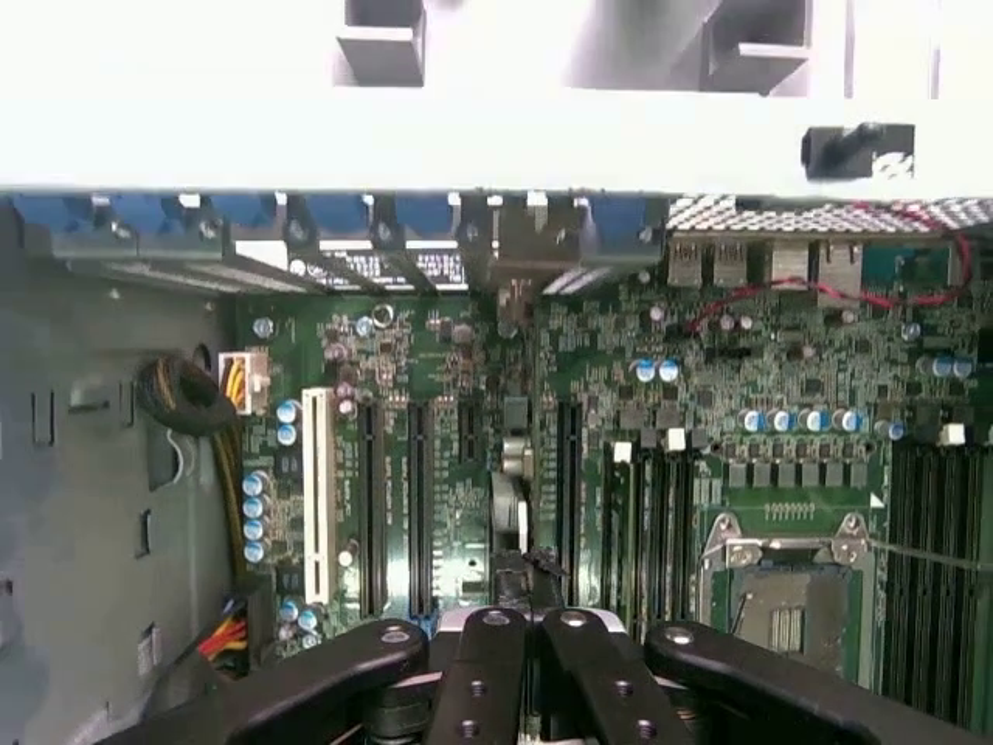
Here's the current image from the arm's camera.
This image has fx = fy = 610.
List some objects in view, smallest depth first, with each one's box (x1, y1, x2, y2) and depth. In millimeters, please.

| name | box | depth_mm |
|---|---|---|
| black cable bundle | [137, 355, 245, 577] | 190 |
| red wire | [687, 202, 973, 332] | 228 |
| white expansion slot | [301, 388, 337, 604] | 245 |
| blue capacitor | [276, 424, 298, 447] | 246 |
| blue capacitor | [242, 470, 270, 497] | 246 |
| blue capacitor | [242, 518, 265, 540] | 246 |
| blue capacitor | [635, 359, 656, 383] | 246 |
| blue capacitor | [658, 359, 680, 383] | 246 |
| blue capacitor | [244, 540, 265, 563] | 247 |
| blue capacitor | [739, 410, 765, 433] | 249 |
| blue capacitor | [278, 599, 299, 624] | 251 |
| black memory slot | [358, 404, 388, 615] | 251 |
| black memory slot | [458, 397, 483, 463] | 251 |
| blue capacitor | [953, 357, 974, 379] | 251 |
| blue capacitor | [296, 608, 320, 632] | 252 |
| black memory slot | [555, 400, 582, 607] | 252 |
| green motherboard | [237, 245, 993, 729] | 253 |
| black memory slot | [407, 402, 434, 616] | 255 |
| black memory slot | [667, 453, 695, 619] | 255 |
| black memory slot | [644, 450, 669, 622] | 257 |

